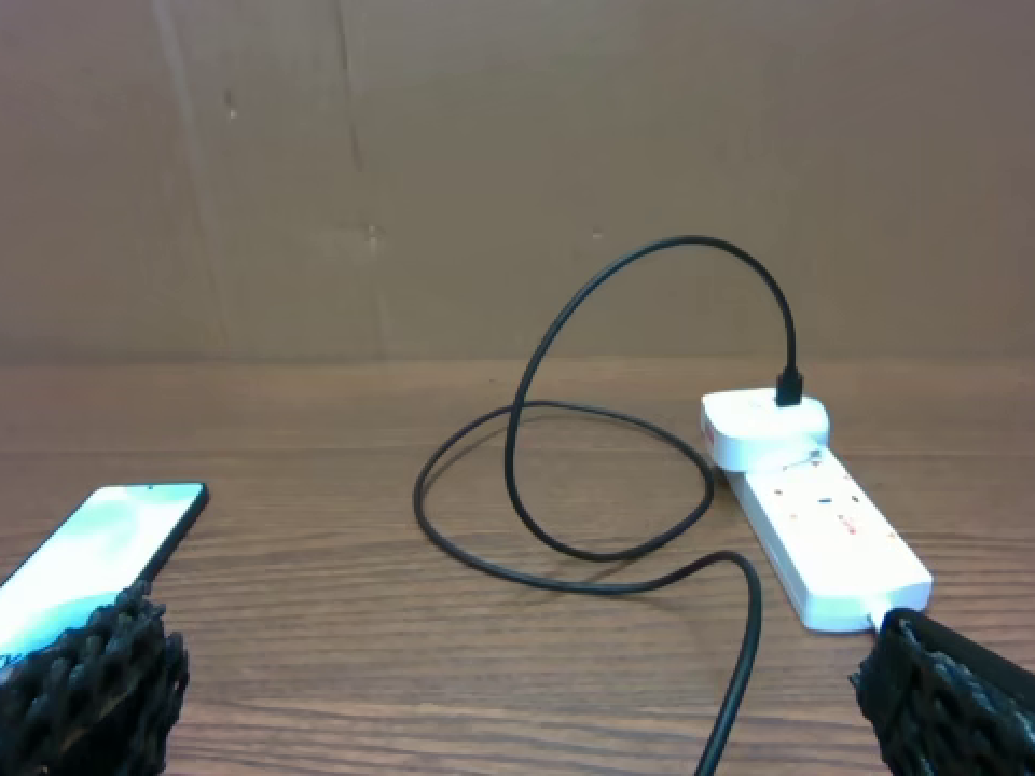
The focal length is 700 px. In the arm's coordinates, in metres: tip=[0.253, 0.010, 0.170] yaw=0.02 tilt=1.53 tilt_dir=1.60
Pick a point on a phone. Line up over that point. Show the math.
Phone: pixel (113, 542)
Where the gripper would land: below the picture
Gap right in the picture ≈ -0.252 m
Gap up in the picture ≈ 0.246 m
Picture right, in the arm's axes = (cos(yaw), sin(yaw)) = (cos(0.02), sin(0.02)) = (1.000, 0.020)
Picture up, in the arm's axes = (-sin(yaw), cos(yaw)) = (-0.020, 1.000)
Move = gap right · picture right + gap up · picture up = -0.252 · (1.000, 0.020) + 0.246 · (-0.020, 1.000) = (-0.257, 0.241) m
New position = tip + move = (0.253, 0.010) + (-0.257, 0.241) = (-0.004, 0.251) m
Distance to move = √((-0.257)² + 0.241²) = 0.352 m
Lined up already (within 0.02 m)? 0.352 ≥ 0.02, so no
